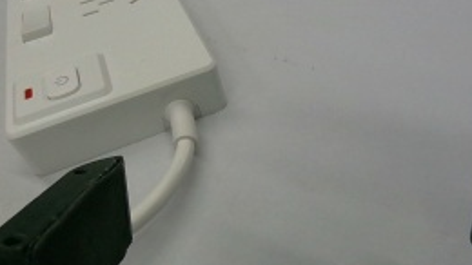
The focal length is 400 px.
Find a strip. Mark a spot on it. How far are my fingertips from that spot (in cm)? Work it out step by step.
Where the fingertips would meet: pixel (295, 169), depth ≈ 11.2 cm
Strip: pixel (98, 29), depth ≈ 18.6 cm
Forward = object depth − fingertip depth = 18.6 − 11.2 = 7.4 cm
Right of the fingertips ≈ -8.7 cm
Down from the fingertips ≈ -6.2 cm
Straight-line distance = √(forward² + right² + down²) = √(7.4² + (-8.7)² + (-6.2)²) = 13.0 cm
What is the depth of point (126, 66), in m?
0.167
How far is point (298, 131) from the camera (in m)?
0.167
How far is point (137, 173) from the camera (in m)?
0.162
